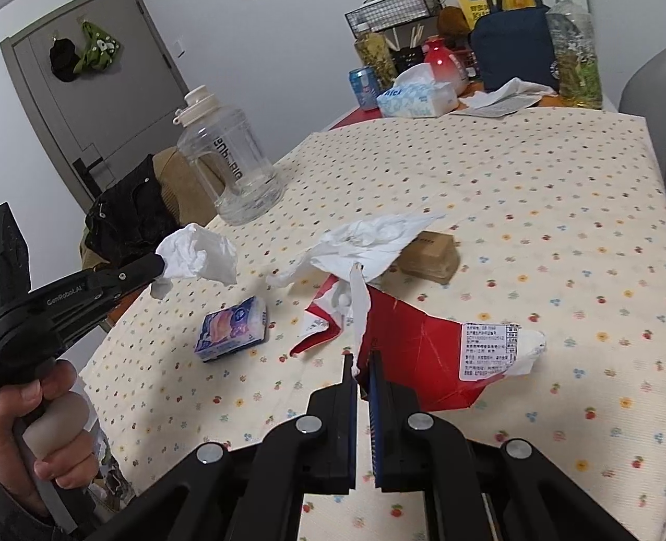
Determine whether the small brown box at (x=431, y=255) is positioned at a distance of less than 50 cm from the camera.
yes

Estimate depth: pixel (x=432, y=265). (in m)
Pixel (x=432, y=265) sits about 0.236 m away.

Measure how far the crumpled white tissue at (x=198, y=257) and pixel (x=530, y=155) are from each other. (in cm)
My estimate is 38.4 cm.

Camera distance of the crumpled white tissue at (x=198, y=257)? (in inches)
Somewhere near 9.0 in.

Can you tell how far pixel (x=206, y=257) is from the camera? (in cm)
I'd estimate 22.8 cm.

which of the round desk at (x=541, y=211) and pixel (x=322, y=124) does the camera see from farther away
Pixel (x=322, y=124) is farther.

